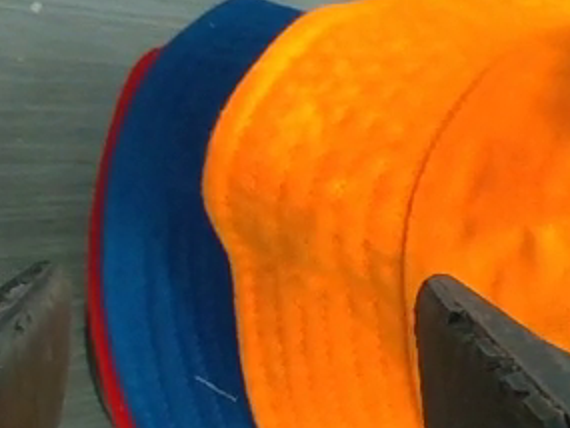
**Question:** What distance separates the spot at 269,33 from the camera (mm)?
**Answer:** 300mm.

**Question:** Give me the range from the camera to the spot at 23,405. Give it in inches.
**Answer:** 4.6in.

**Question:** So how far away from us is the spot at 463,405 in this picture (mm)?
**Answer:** 114mm.

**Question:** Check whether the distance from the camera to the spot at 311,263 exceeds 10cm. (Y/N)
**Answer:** Y.

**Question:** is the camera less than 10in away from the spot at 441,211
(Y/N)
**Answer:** Y.

